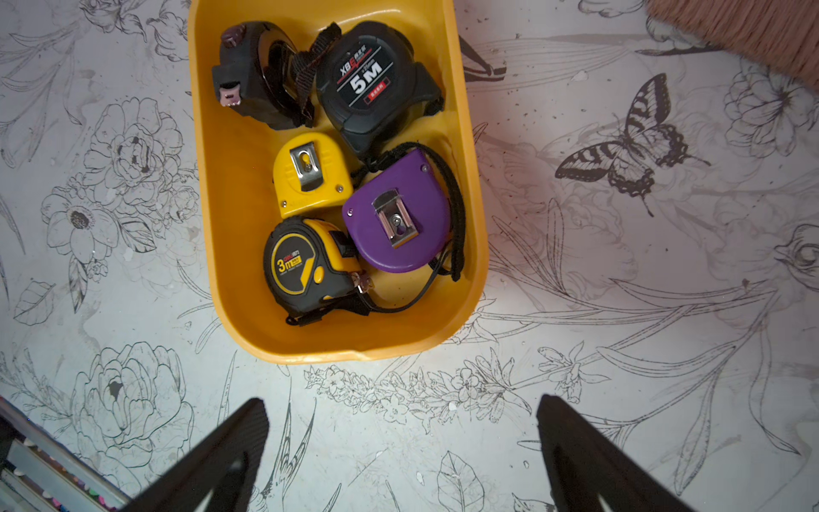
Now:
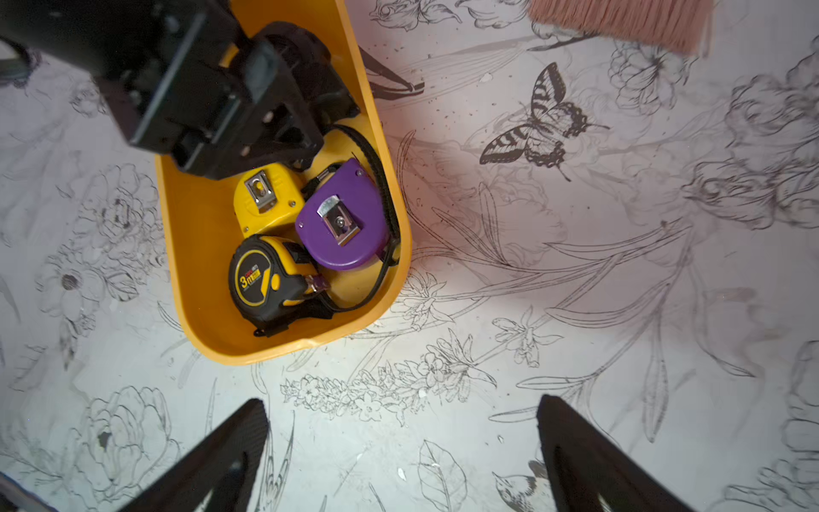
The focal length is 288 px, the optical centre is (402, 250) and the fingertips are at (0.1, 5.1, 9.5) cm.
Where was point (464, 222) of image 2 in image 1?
[526, 238]
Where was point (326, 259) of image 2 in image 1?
[375, 257]
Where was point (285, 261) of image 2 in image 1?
[331, 254]
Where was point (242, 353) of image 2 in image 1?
[279, 350]
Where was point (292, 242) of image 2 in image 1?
[338, 231]
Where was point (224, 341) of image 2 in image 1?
[259, 330]
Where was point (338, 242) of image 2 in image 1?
[392, 243]
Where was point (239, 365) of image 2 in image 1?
[277, 363]
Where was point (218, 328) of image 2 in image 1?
[253, 315]
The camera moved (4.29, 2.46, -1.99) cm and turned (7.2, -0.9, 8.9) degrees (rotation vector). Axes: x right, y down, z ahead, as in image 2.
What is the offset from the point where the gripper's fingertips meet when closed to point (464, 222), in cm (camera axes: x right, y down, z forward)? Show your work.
Same point in image 1: (526, 238)
Lens distortion: small
Corrected for the turn = (526, 238) rotated by (-7.2, 0.9, -8.9) degrees = (531, 255)
Parallax in x = 531 − 464 = 67 px
Pixels from centre = 531 − 402 = 129 px
Depth = (focal length × move right − pixels from centre × move ahead) ÷ parallax = (288 × 4.29 − 129 × (-1.99)) ÷ 67 = (1235.52 − (-256.71)) ÷ 67 = 1492.23 ÷ 67 = 22.3 cm
Right of the camera = (x − centre x) × depth ÷ focal length = (464 − 402) × 22.3 ÷ 288 = 4.8 cm
Down from the camera = (y − centre y) × depth ÷ focal length = (222 − 250) × 22.3 ÷ 288 = -2.2 cm
Offset = (right, down, depth) − fingertips = (4.8, -2.2, 22.3) − (0.1, 5.1, 9.5) = (4.7, -7.3, 12.8) cm
Would closing now pinch that exact spot? no
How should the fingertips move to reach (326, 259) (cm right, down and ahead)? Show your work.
Same point in image 1: (375, 257)
Lens distortion: small
Corrected for the turn = (375, 257) rotated by (-7.2, 0.9, -8.9) degrees = (384, 297)
Parallax in x = 384 − 326 = 58 px
Pixels from centre = 384 − 402 = -18 px
Depth = (focal length × move right − pixels from centre × move ahead) ÷ parallax = (288 × 4.29 − (-18) × (-1.99)) ÷ 58 = (1235.52 − 35.82) ÷ 58 = 1199.7 ÷ 58 = 20.7 cm
Right of the camera = (x − centre x) × depth ÷ focal length = (326 − 402) × 20.7 ÷ 288 = -5.5 cm
Down from the camera = (y − centre y) × depth ÷ focal length = (259 − 250) × 20.7 ÷ 288 = 0.6 cm
Offset = (right, down, depth) − fingertips = (-5.5, 0.6, 20.7) − (0.1, 5.1, 9.5) = (-5.6, -4.5, 11.2) cm
Would closing now pinch that exact spot? no
